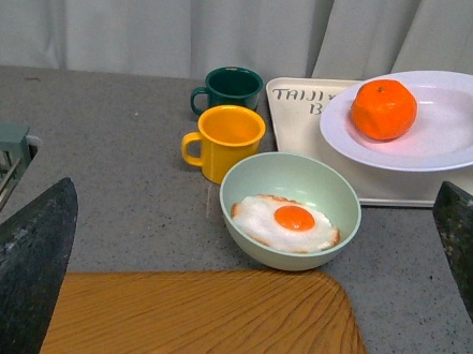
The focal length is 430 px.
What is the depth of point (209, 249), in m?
0.417
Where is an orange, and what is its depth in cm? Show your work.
Pixel: (383, 109)
Edges: (356, 95), (412, 123)
Apparent size = sqrt((412 - 356)^2 + (123 - 95)^2) = 63 px
Actual size: about 7.4 cm
Depth = focal length * actual size / apparent size = 430 * 7.4 / 63 = 50.5 cm
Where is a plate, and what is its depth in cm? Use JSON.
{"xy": [455, 133], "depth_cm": 49.7}
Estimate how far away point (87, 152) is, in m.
0.536
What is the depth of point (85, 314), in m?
0.342
